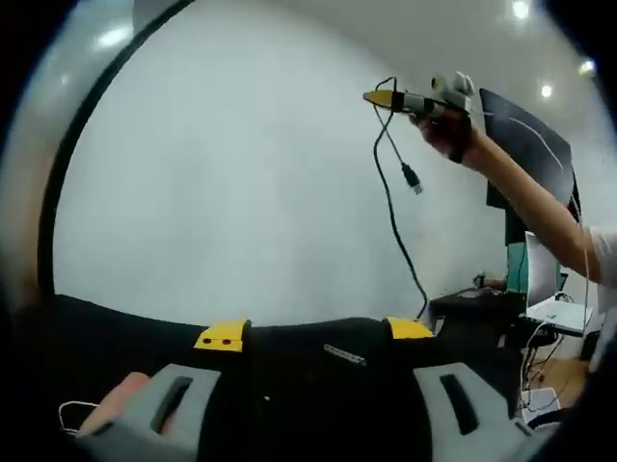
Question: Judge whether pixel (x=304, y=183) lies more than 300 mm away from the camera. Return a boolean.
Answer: True

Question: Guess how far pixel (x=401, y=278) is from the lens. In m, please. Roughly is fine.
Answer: 1.01 m

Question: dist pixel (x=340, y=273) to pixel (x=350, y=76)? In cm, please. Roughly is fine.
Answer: 108 cm

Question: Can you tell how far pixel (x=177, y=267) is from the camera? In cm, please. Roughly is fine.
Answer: 48 cm

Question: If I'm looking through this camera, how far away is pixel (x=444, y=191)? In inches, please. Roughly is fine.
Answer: 57 in

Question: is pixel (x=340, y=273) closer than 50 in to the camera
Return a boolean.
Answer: True

